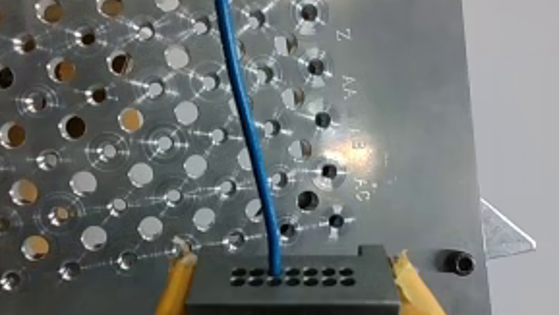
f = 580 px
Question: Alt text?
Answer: A blue wire stands in a dark connector block in front of a metal plate full of holes.

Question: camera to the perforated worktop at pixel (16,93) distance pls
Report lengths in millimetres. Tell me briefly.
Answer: The distance between the lens and the perforated worktop at pixel (16,93) is 204 mm.

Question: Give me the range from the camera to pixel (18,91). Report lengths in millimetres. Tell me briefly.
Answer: Measured from the camera, pixel (18,91) is 204 mm away.

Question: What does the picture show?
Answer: It shows a perforated metal plate with engraved letters, a blue wire, and a dark block with two rows of holes between yellowish gripper fingers.

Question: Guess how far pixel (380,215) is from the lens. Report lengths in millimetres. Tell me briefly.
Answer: Pixel (380,215) appears at a camera distance of 231 mm.

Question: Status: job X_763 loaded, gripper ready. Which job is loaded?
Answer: The loaded job is X_763.

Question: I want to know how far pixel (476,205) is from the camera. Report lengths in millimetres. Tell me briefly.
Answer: From the lens, pixel (476,205) is about 239 mm away.

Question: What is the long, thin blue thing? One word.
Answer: Wire

